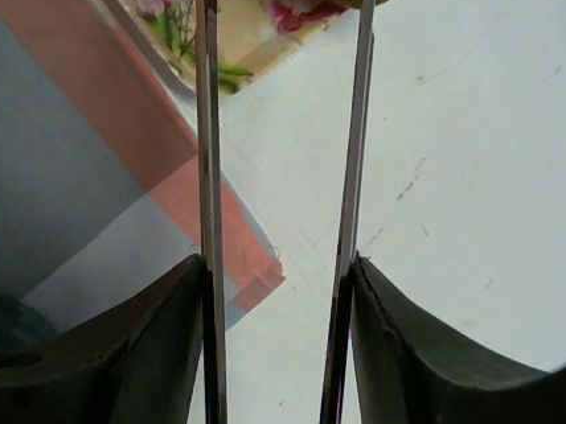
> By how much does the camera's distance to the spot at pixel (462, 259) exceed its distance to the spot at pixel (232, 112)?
Approximately 0.09 meters.
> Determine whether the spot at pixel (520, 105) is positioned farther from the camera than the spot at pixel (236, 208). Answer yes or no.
Yes.
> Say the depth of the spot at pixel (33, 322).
It's 0.21 meters away.
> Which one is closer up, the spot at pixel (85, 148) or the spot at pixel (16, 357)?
It looks like the spot at pixel (16, 357) is nearer.
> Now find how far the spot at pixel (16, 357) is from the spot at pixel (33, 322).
Straight line: 0.15 meters.
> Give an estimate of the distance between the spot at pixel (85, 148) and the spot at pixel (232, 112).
They're about 0.07 meters apart.
